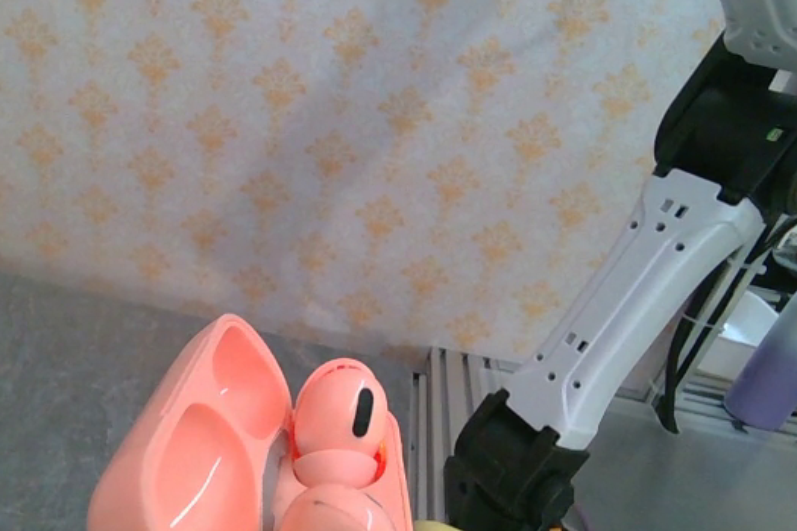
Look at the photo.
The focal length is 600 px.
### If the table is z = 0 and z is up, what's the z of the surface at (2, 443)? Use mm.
0

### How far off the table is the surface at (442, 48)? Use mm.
350

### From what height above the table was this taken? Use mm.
404

